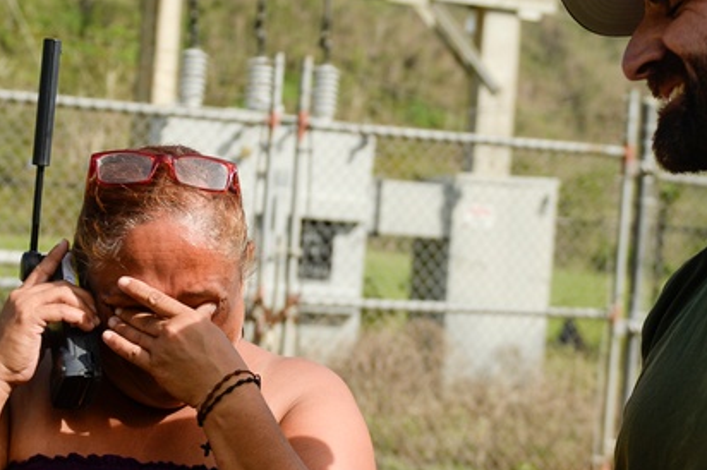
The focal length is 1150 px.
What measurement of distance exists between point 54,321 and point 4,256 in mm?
6471

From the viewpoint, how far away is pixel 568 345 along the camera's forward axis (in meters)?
12.1

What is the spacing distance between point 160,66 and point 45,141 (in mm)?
7983

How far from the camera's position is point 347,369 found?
820 cm

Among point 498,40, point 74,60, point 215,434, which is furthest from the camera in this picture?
point 74,60

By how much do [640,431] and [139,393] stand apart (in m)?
0.87

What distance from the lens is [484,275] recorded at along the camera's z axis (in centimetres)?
1010

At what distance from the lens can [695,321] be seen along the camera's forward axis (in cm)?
183

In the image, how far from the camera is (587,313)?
6836 millimetres

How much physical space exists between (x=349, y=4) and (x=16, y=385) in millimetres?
51900

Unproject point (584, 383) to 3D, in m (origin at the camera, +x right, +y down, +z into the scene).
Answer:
(1.82, 1.17, 9.06)

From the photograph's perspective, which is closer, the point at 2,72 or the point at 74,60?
the point at 2,72

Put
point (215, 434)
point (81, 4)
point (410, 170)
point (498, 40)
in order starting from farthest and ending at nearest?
point (81, 4) > point (410, 170) > point (498, 40) > point (215, 434)

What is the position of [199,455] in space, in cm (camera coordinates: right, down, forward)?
(-27, 39, 203)

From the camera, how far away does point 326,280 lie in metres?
9.86

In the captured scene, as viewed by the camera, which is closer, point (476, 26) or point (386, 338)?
point (386, 338)

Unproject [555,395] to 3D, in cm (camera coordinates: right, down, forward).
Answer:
(143, 114, 815)

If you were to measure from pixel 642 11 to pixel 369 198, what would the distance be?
783cm

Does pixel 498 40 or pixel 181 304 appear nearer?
pixel 181 304

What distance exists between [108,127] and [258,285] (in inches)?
309

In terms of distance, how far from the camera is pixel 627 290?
7.49m

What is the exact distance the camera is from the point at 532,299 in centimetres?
998

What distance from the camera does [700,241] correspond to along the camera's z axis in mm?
12595
